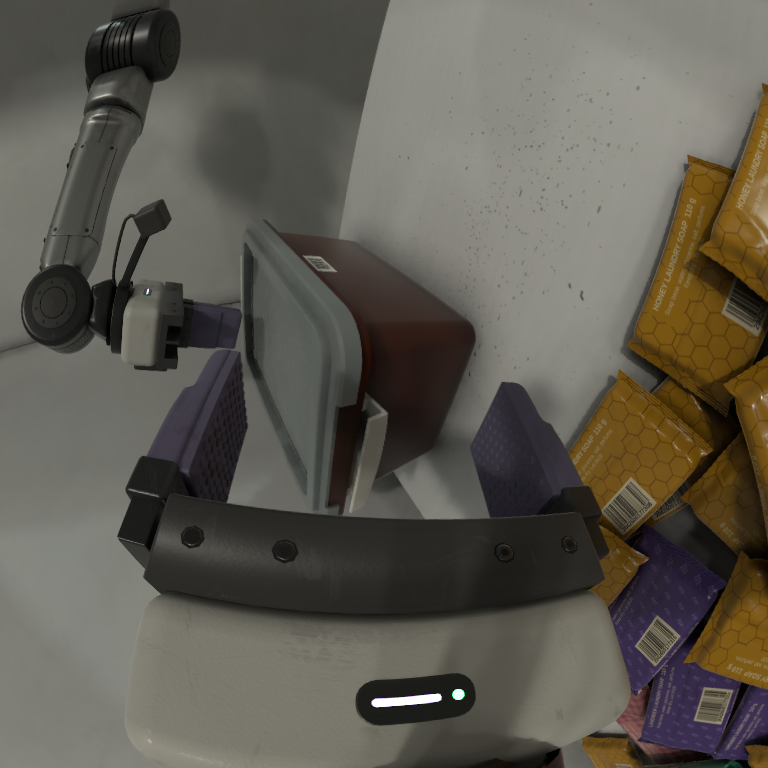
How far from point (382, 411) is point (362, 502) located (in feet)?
0.325

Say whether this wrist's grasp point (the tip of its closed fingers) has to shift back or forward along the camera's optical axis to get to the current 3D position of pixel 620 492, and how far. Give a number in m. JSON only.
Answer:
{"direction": "forward", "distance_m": 0.029}

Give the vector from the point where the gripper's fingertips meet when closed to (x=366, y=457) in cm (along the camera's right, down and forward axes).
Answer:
(-0.6, 4.1, 9.7)

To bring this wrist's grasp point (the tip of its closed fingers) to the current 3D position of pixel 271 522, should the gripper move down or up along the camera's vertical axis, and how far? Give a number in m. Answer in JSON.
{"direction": "down", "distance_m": 0.018}

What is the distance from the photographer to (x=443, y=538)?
64 mm

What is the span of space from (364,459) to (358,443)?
21 mm

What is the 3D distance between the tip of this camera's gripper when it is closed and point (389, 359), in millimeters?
99

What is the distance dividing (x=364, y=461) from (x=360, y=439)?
1.9 centimetres

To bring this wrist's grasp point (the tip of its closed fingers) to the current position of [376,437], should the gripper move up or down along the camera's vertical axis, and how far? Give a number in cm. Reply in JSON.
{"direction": "down", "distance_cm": 2.6}

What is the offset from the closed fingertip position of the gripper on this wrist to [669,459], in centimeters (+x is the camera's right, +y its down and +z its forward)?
(15.1, 3.0, 0.2)

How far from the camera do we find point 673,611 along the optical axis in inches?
4.56

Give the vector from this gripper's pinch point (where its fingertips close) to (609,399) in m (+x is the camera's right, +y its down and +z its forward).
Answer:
(0.128, 0.000, 0.030)

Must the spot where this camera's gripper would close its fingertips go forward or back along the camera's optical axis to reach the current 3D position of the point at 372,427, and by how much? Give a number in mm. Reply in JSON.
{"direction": "forward", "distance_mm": 79}

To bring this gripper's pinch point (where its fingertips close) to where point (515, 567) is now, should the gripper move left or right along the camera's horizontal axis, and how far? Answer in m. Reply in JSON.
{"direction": "right", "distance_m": 0.032}

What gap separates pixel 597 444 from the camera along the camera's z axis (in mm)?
171

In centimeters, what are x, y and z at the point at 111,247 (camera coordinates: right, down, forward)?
(-55.4, -27.7, 51.7)

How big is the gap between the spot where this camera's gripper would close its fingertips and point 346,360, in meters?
0.060

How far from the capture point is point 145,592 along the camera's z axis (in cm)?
28.4

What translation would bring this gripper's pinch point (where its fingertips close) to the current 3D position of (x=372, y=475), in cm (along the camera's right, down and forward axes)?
(-0.3, 6.0, 12.3)

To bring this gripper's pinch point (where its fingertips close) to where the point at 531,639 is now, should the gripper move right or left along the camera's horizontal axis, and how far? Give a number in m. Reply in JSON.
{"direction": "right", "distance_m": 0.032}
